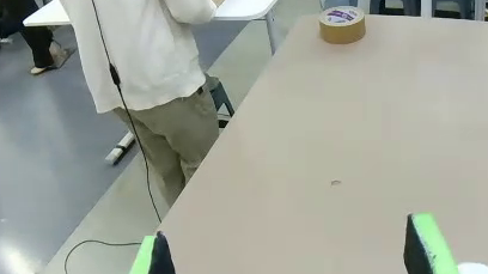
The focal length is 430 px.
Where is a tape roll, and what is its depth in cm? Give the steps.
Position in the image: (341, 24)
Endpoints: (319, 25), (365, 25)
Span in the image = 365 - 319 = 46 px
Physical span ~ 10.7 cm
Distance = focal length * physical span / span in the image = 430 * 10.7 / 46 = 100.0 cm
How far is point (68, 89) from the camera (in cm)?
287.1
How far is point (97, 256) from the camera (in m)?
1.69
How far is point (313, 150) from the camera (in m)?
0.73
